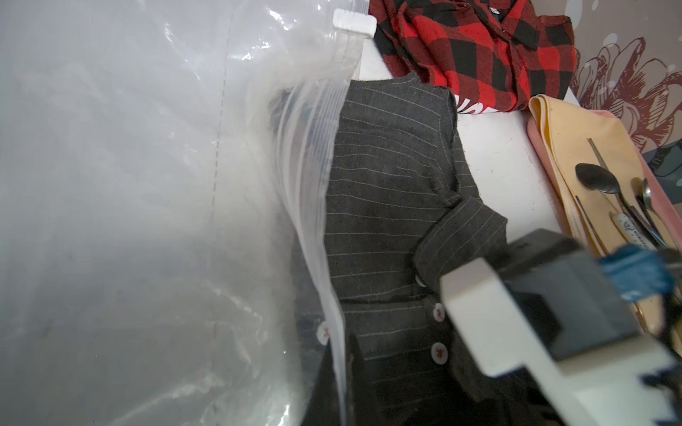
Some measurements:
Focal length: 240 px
Q: The surface at (264,399) is how far from the camera in mm? Just the number.
A: 136
Q: depth from camera for the surface at (70,288)
Answer in mm. Just the number.
A: 123
Q: what's the real distance the surface at (518,22) to the surface at (93,392)
Answer in mm. Just the number.
A: 536
Q: depth of the surface at (445,170)
Answer in mm. Just the number.
A: 187
Q: Which has more distance from the camera: the surface at (149,313) or the surface at (395,108)?
A: surface at (395,108)
